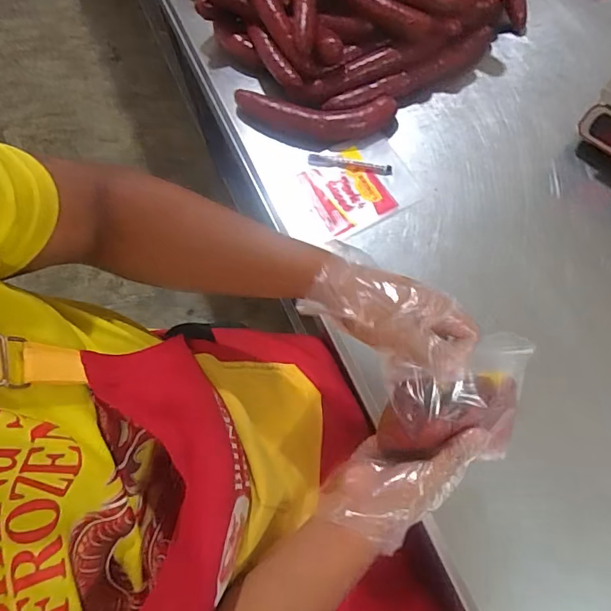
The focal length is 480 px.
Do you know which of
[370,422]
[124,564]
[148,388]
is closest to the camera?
[124,564]

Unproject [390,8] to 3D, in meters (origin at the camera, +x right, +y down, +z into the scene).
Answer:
(0.130, -0.455, 0.731)

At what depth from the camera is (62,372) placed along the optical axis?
1.016 ft

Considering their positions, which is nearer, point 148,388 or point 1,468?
point 1,468

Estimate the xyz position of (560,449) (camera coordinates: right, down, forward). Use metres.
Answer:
(0.343, 0.194, 0.641)

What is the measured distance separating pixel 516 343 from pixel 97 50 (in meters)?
1.966

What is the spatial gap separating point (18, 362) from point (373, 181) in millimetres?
587

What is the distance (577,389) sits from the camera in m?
0.665

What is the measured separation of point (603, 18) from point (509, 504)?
33.94 inches

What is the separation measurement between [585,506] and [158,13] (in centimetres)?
205.9

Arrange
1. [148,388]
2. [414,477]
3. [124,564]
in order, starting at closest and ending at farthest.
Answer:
1. [124,564]
2. [148,388]
3. [414,477]

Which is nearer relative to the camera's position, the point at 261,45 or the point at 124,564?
the point at 124,564

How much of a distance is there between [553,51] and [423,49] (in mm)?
265

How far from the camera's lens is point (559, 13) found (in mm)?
869

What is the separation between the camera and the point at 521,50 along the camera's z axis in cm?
84.6

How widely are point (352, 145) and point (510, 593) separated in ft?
2.136

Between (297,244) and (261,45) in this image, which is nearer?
(297,244)

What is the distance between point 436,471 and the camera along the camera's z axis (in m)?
0.452

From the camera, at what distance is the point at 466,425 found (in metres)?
0.455

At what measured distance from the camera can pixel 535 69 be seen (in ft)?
2.753

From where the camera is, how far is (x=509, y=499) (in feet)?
2.026

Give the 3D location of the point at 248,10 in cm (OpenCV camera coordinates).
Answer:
(-9.5, -48.7, 78.7)

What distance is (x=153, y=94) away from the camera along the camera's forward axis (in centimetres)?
175.3
